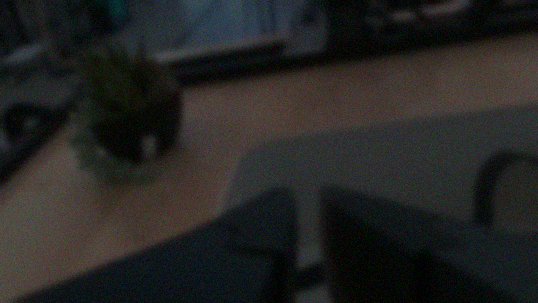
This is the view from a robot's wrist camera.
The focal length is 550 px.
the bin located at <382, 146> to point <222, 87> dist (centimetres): 38.5
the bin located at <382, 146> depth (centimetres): 33.1
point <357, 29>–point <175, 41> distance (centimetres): 293.4
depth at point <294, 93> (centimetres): 61.1
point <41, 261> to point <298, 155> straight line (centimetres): 23.2
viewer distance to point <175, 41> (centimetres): 344.7
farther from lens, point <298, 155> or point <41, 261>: point <41, 261>
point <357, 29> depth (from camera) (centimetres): 65.5
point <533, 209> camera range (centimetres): 32.7
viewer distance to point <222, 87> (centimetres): 68.6
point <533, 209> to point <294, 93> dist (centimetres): 32.6
